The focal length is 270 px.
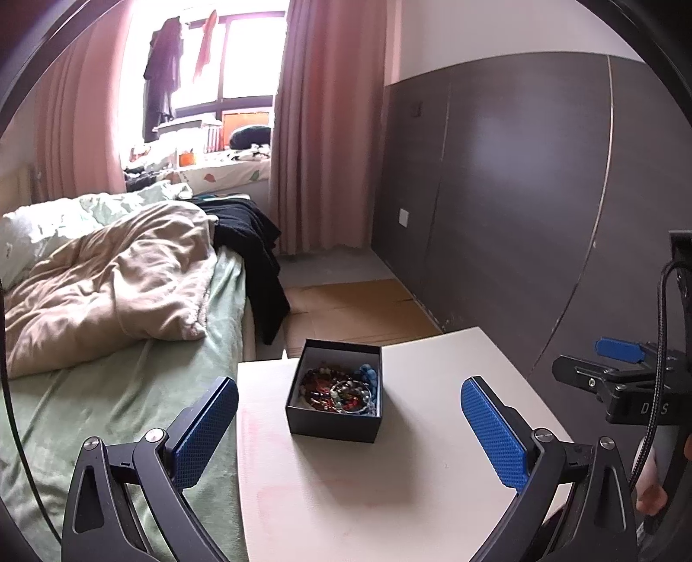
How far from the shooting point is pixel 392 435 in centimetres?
30.2

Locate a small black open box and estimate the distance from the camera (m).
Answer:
(335, 421), 0.269 m

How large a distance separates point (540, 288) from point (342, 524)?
2.568 feet

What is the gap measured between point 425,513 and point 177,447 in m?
0.274

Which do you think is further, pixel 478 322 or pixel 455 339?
pixel 478 322

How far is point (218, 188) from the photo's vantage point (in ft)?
4.688

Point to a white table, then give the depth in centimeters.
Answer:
(411, 498), 22.8 centimeters

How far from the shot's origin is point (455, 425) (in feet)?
1.022

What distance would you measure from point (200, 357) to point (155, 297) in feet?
0.503

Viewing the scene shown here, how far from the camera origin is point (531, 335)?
0.693 meters

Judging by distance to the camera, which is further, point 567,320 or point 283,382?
point 567,320

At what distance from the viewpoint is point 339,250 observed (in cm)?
188.3

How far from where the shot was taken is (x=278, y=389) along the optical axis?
13.70 inches

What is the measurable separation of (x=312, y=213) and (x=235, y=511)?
5.290 feet

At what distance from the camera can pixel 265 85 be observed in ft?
5.938

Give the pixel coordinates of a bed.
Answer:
[109,411]

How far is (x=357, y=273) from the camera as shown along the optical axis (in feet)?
5.292

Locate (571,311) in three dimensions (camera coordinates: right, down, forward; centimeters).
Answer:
(61.4, 3.2, 54.3)

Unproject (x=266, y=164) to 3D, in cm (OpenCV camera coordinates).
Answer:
(-51.0, -84.3, 144.9)

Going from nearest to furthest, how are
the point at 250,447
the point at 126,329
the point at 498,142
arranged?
the point at 250,447
the point at 126,329
the point at 498,142

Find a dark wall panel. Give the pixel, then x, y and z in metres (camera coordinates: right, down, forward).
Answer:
(520,195), at (0.544, -0.332, 0.667)
